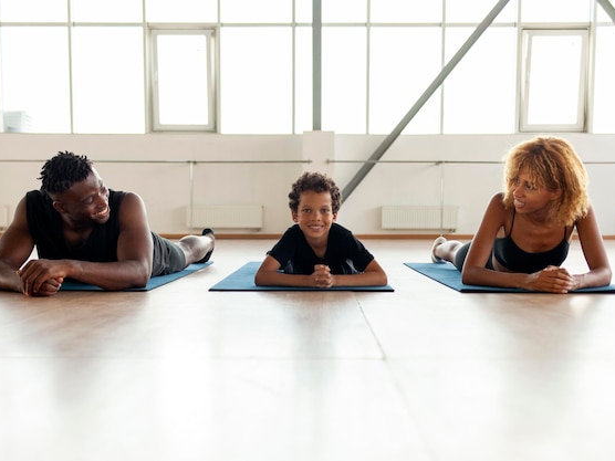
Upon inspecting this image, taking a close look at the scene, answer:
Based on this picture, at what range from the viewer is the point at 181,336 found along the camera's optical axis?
4.45ft

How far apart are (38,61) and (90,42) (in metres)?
0.72

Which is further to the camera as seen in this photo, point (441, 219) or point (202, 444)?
point (441, 219)

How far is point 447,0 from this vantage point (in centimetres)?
651

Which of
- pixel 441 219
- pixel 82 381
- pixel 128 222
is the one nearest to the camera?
pixel 82 381

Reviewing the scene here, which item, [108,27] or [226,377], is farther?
[108,27]

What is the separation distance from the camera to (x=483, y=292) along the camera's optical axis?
2106 millimetres

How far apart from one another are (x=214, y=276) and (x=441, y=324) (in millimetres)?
1517

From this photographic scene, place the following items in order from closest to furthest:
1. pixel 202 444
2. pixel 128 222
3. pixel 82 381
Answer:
pixel 202 444 → pixel 82 381 → pixel 128 222

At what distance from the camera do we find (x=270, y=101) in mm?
6646

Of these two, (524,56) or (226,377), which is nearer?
(226,377)

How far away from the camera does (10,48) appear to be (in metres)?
6.61

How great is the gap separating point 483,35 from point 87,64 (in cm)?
499

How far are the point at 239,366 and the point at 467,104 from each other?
6219mm

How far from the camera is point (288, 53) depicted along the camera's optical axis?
6.58 meters

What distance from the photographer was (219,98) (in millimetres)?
6602

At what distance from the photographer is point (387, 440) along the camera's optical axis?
2.40ft

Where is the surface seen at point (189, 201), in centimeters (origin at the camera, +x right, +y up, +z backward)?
(-148, 36, -655)

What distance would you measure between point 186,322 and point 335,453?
0.94 metres

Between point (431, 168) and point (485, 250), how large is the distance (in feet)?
14.7

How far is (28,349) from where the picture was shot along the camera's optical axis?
1.20 meters

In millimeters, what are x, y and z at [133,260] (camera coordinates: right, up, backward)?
(-696, -119, -2080)

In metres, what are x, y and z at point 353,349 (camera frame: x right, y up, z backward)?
(0.11, -0.28, -1.23)
